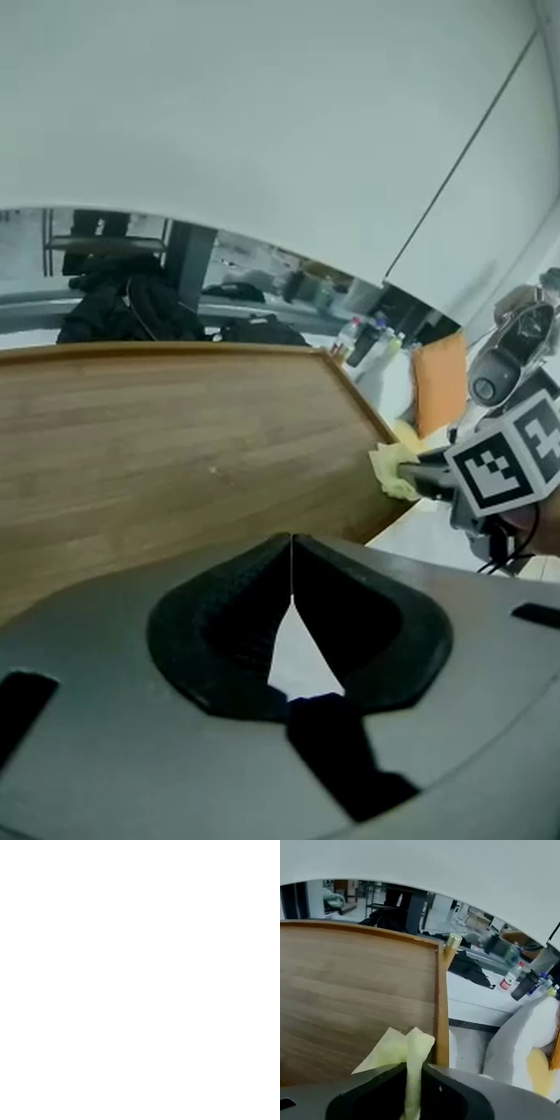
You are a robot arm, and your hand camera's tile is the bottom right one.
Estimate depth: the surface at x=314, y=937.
23 cm
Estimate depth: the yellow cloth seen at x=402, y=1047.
11 cm
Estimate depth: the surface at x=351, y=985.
16 cm
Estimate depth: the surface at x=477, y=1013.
82 cm
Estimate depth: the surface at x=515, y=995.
74 cm
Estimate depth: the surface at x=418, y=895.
62 cm
